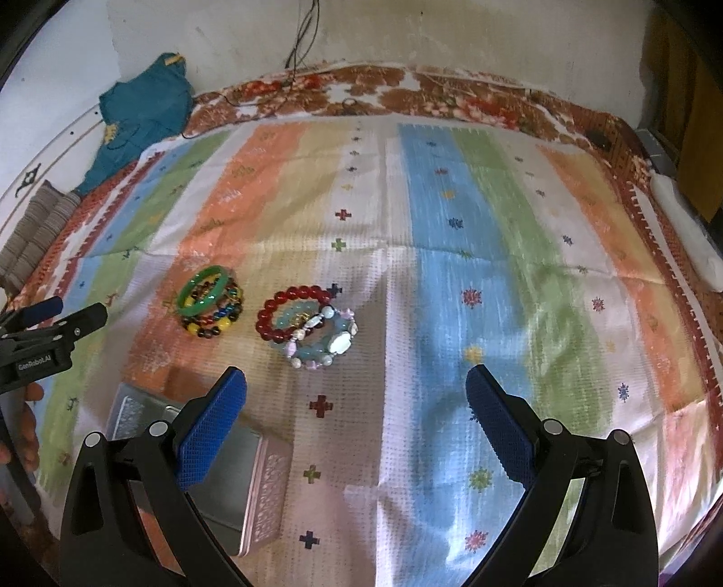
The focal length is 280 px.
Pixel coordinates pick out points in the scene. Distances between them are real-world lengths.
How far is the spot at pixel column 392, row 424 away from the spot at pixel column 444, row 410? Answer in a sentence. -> It's about 1.8in.
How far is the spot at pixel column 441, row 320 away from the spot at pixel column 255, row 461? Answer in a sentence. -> It's about 7.8in.
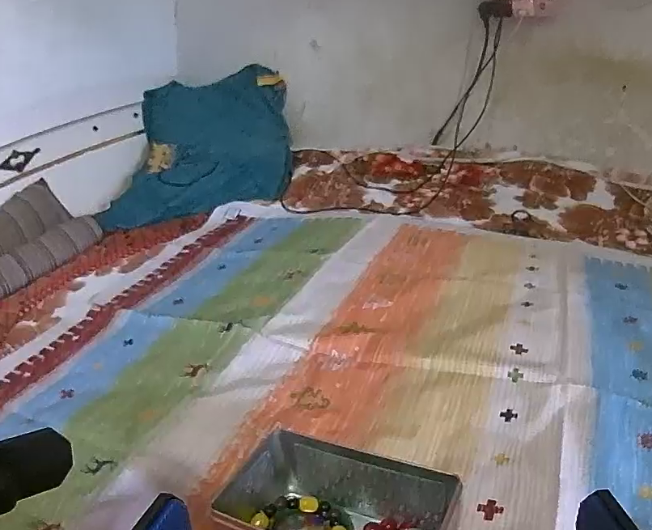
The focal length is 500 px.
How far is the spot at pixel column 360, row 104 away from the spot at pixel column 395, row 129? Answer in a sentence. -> It's about 4.4in.
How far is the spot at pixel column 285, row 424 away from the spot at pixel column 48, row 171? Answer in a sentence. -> It's about 38.2in.
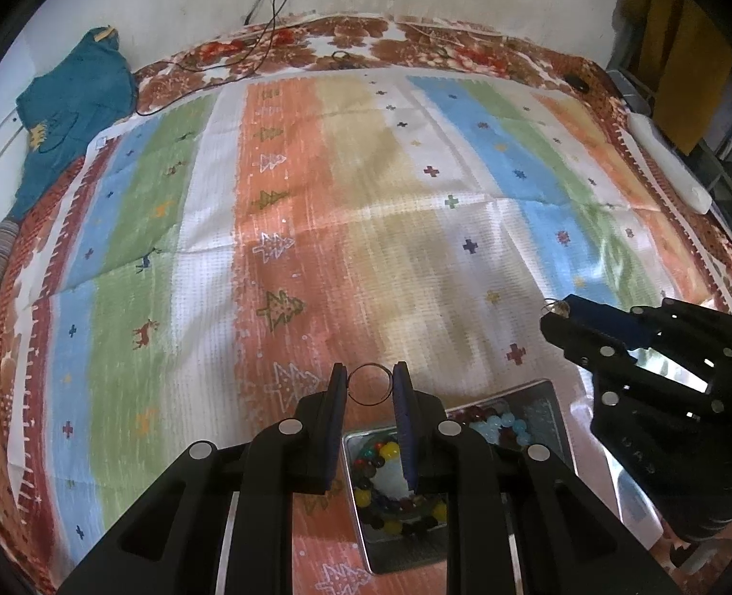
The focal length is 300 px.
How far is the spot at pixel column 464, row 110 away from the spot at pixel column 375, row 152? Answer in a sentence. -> It's about 9.1in.
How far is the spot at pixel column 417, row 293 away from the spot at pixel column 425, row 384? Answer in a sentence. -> It's about 3.2in.
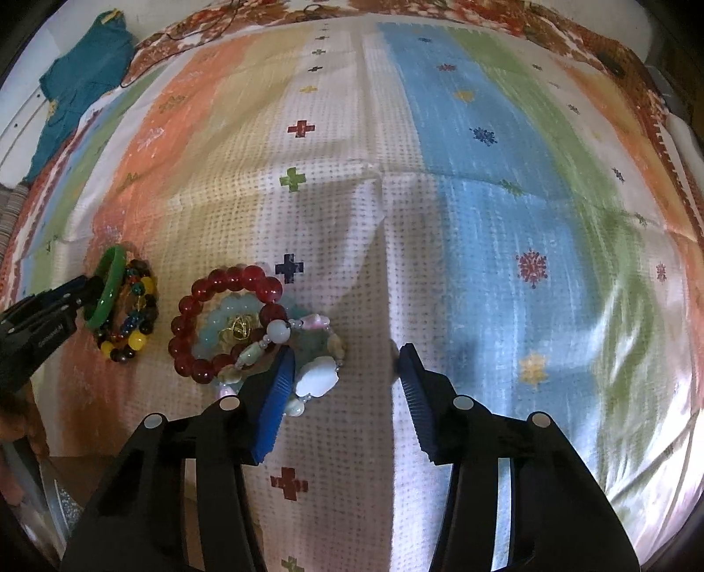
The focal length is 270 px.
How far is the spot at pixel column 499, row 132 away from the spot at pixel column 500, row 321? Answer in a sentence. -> It's about 6.3in.
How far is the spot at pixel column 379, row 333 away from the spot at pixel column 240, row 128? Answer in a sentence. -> It's about 7.8in.
